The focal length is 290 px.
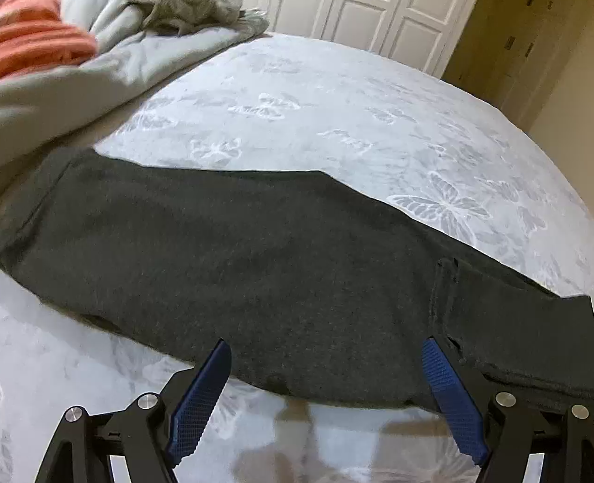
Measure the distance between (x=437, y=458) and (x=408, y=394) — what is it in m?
0.054

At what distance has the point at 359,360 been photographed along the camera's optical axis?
0.170 m

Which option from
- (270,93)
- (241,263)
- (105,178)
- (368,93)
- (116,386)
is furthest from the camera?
(368,93)

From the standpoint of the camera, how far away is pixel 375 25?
147.4 centimetres

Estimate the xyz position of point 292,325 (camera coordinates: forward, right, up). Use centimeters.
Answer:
(18.1, -0.3, -5.4)

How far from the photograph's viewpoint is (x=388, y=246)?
25.0 centimetres

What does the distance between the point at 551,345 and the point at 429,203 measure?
226mm

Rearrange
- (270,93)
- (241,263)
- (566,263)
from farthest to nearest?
(270,93) > (566,263) > (241,263)

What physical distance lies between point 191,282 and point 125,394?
0.088 metres

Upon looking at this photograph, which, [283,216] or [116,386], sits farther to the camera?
[283,216]

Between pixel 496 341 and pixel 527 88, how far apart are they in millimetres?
3221

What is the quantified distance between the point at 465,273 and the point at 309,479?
21.9 cm

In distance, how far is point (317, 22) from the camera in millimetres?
1534

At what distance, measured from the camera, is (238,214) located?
9.54 inches

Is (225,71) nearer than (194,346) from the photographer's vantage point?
No

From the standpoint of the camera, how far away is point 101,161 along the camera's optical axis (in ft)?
0.838

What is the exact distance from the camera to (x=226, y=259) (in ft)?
0.674

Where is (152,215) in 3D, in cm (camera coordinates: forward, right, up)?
(22.2, -12.3, 2.4)

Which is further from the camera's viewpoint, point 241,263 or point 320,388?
point 241,263

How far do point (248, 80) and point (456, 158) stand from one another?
445 millimetres

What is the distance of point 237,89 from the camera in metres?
0.489

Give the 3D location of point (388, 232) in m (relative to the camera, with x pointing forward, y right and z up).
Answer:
(0.262, 0.086, 0.010)

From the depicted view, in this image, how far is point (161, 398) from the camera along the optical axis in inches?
2.88
